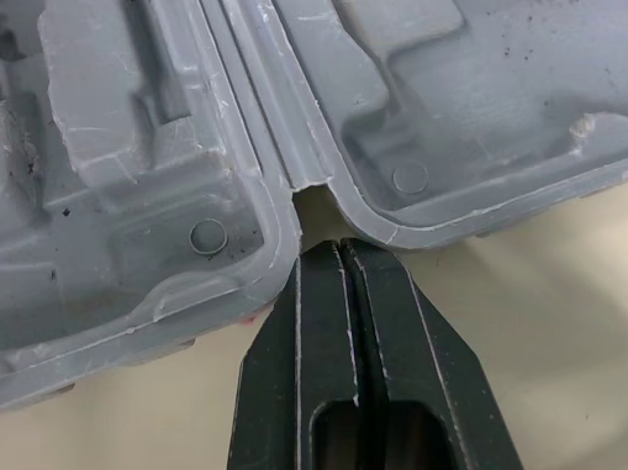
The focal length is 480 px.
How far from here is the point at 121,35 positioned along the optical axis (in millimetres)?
107

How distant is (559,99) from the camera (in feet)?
0.40

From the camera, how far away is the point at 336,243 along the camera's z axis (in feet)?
0.29

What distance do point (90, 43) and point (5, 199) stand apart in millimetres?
39

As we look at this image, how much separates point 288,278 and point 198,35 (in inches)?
2.30

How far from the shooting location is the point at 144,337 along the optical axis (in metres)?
0.08

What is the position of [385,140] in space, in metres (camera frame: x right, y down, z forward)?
(0.017, -0.022, 0.113)

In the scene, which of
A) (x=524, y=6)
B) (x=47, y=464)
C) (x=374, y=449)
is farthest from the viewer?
(x=524, y=6)

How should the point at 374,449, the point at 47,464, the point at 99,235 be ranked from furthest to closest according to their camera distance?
1. the point at 99,235
2. the point at 47,464
3. the point at 374,449

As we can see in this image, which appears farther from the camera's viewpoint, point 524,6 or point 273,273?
point 524,6

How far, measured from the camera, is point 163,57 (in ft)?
0.36

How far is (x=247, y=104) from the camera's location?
9.9cm

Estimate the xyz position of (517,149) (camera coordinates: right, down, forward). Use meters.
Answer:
(0.048, -0.020, 0.116)

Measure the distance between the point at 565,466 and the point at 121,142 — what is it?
11.2cm

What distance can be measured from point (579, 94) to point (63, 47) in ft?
0.41

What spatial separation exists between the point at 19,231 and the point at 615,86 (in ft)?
0.49

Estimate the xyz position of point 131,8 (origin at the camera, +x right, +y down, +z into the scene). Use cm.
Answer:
(-4.4, -5.5, 11.4)

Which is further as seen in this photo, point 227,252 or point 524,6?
point 524,6

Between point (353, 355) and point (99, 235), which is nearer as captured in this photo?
point (353, 355)

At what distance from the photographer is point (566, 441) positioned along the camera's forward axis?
9.9 centimetres

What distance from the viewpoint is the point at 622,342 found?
0.10m

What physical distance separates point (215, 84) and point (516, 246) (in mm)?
72

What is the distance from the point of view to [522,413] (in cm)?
10.1
